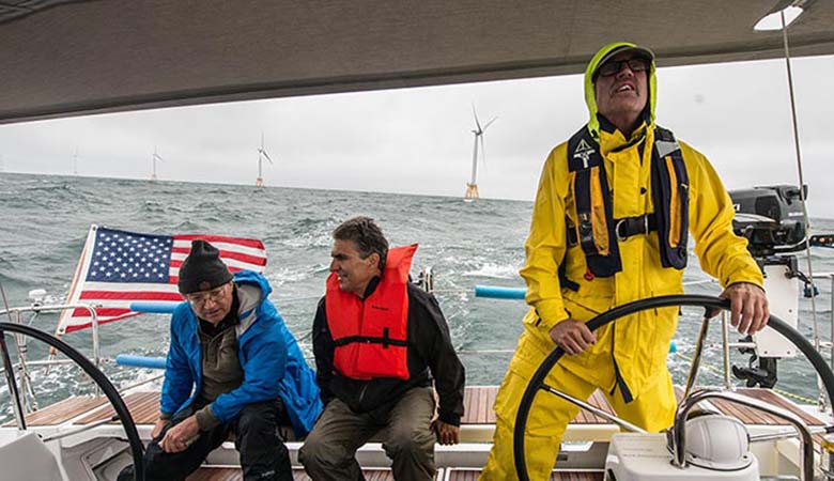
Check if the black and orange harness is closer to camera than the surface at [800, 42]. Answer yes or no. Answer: yes
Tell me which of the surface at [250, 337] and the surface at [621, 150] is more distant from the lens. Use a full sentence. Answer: Comparing the surface at [621, 150] and the surface at [250, 337], the more distant object is the surface at [250, 337].
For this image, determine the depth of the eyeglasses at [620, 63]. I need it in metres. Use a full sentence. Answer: The estimated depth of the eyeglasses at [620, 63] from the camera is 1.6 m.
